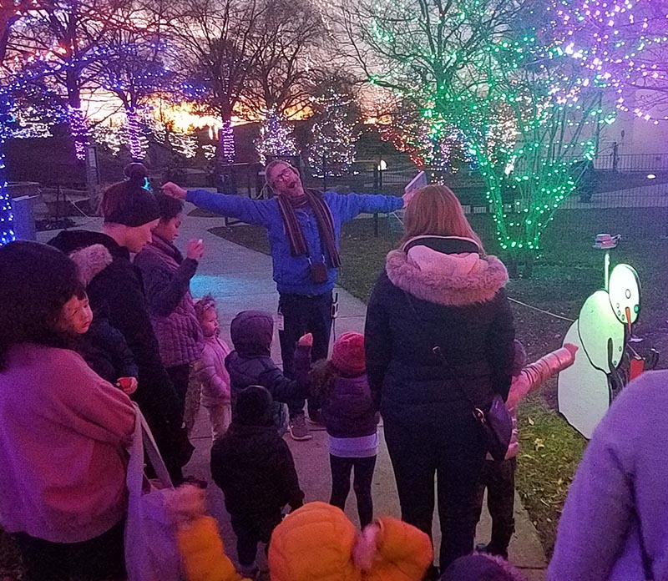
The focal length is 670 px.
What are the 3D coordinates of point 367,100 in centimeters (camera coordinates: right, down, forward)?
(113, -634, 2236)

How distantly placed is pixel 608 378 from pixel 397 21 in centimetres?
1111

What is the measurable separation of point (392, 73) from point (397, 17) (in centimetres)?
111

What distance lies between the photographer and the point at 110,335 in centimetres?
259

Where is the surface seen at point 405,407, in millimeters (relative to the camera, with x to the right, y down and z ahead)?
(273, 449, 2564)

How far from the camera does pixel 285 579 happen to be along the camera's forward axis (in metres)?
1.95

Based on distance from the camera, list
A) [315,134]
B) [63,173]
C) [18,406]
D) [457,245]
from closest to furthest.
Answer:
[18,406], [457,245], [315,134], [63,173]

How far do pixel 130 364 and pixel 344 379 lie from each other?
962 millimetres

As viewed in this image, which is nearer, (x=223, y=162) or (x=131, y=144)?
(x=131, y=144)

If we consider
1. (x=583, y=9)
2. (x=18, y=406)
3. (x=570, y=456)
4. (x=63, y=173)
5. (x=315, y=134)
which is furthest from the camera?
(x=63, y=173)

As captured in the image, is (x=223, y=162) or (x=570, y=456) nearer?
(x=570, y=456)

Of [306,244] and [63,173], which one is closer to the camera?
[306,244]

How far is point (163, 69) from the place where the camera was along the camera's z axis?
22812 millimetres

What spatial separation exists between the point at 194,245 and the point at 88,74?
68.9 ft

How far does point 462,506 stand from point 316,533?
0.97 m

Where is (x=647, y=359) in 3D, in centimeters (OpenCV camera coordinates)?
(176, 39, 377)

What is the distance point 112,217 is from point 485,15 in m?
10.2

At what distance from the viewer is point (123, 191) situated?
2.90m

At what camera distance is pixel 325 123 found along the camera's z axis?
2203 cm

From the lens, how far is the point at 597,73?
736cm

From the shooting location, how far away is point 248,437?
2.83m

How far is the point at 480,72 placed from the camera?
392 inches

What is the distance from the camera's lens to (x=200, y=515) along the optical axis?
2145 mm
